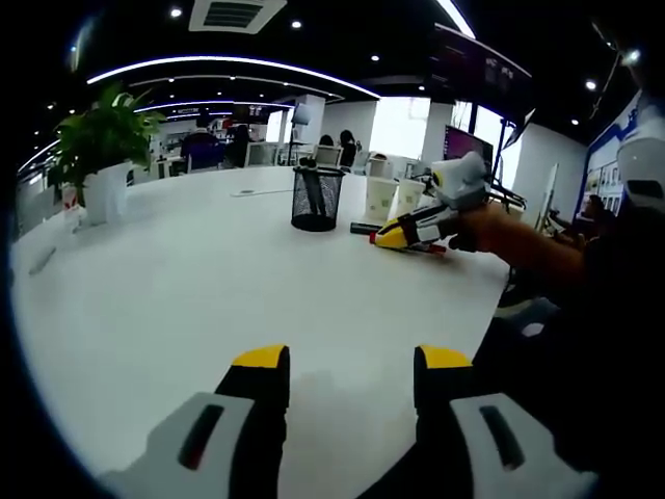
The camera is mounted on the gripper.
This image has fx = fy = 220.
How far back from the lens is the spot at pixel (424, 360)?
Around 3.7 inches.
Which sits in front relative to the camera, the spot at pixel (259, 136) or the spot at pixel (410, 347)?
The closer one is the spot at pixel (410, 347).
What distance is the spot at pixel (277, 113) from the camera at?
207.3 inches.
Compute the norm of the vector from the spot at pixel (420, 157) to the spot at pixel (327, 274).
My estimate is 200.8 inches.
From this vantage point, how far off is the spot at pixel (327, 274)?
Roughly 10.0 inches from the viewpoint.
What's the spatial distance between the spot at pixel (356, 353) and the spot at pixel (410, 347)?
Around 1.9 inches, point to point.
Compared with the spot at pixel (420, 157), is the spot at pixel (356, 353) closer to the camera? Write 1 for yes and 0 for no.
1
If I drew a straight line from the spot at pixel (259, 136) to the spot at pixel (277, 113), how long would it be?
Straight line: 139.6 inches.
